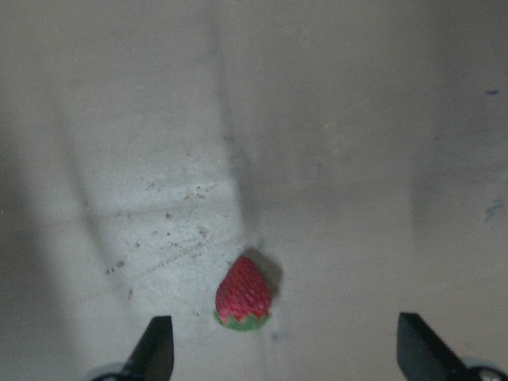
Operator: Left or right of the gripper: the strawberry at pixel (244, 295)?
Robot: left
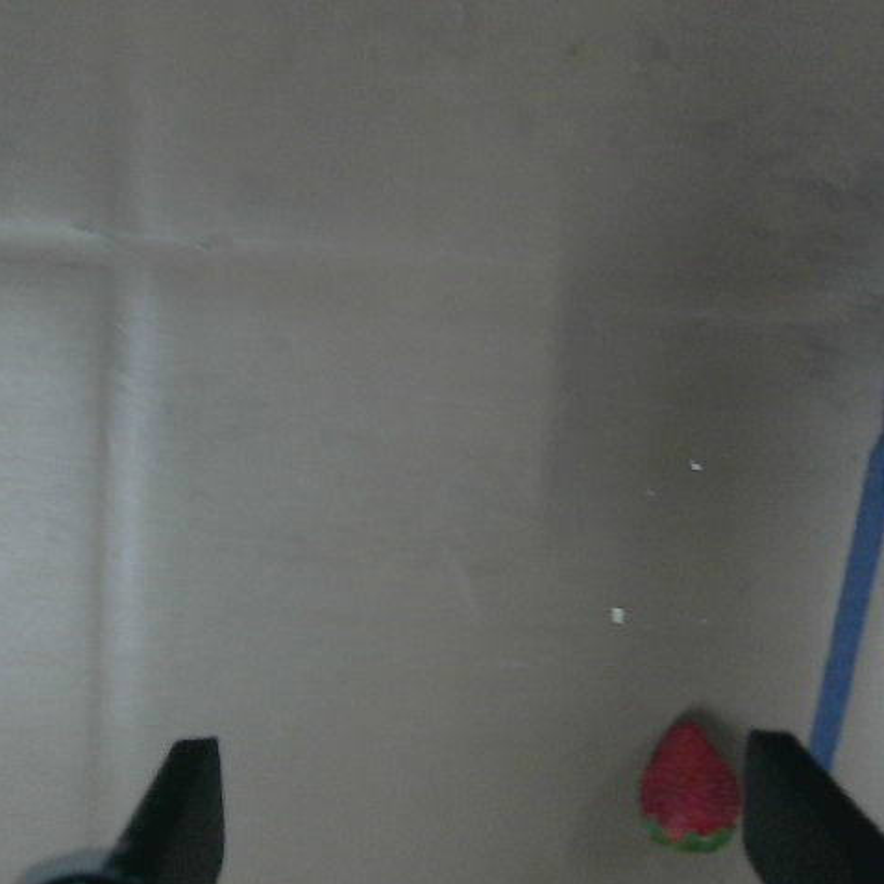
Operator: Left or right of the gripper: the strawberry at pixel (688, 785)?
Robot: right
